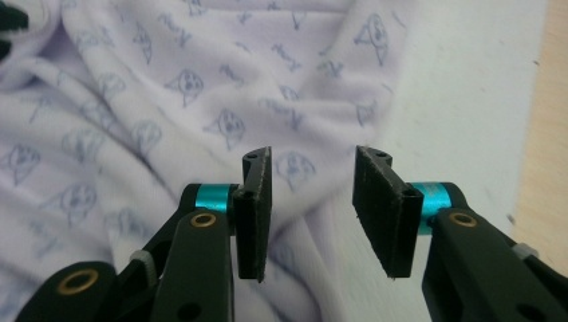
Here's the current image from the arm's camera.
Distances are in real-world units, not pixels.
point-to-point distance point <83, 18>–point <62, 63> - 3.8 centimeters
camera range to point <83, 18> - 21.2 centimeters
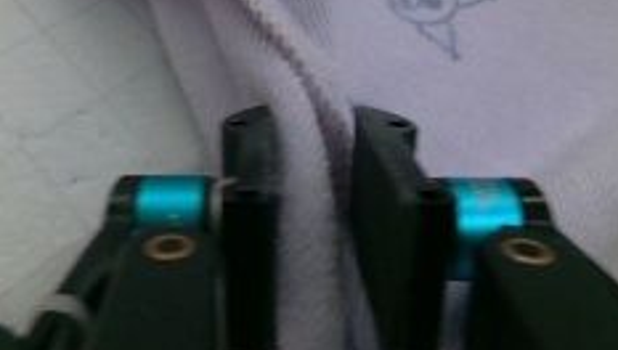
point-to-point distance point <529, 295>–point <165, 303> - 3.9 centimeters
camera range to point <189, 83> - 11.3 centimeters
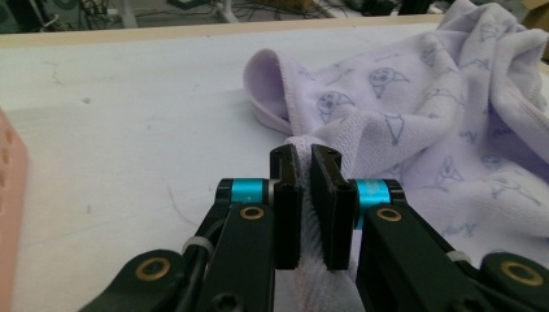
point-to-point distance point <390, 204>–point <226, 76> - 22.1 centimeters
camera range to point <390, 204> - 7.4 centimeters
